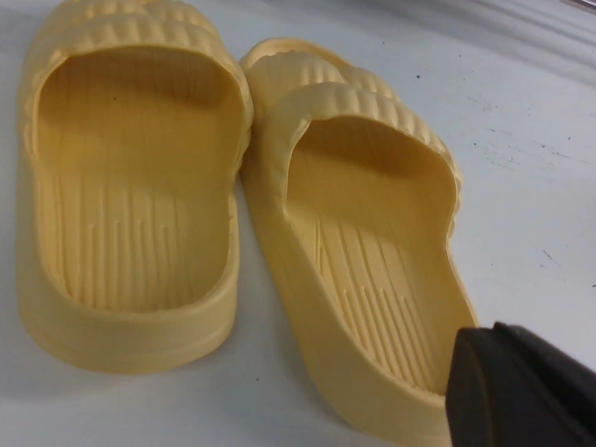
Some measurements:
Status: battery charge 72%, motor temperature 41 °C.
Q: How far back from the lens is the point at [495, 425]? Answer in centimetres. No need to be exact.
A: 9 cm.
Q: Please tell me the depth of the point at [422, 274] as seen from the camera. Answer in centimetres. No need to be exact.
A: 27 cm.
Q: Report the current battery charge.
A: The battery charge is at 72%.
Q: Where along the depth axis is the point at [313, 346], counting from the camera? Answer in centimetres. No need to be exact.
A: 21 cm.
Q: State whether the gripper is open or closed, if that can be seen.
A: Can't tell from this view
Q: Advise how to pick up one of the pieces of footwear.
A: Grip one side wall or the rim of the opening gently, since the material looks soft and may flex.
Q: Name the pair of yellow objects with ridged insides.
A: Slip-on slides
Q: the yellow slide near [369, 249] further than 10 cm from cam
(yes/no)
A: Yes.
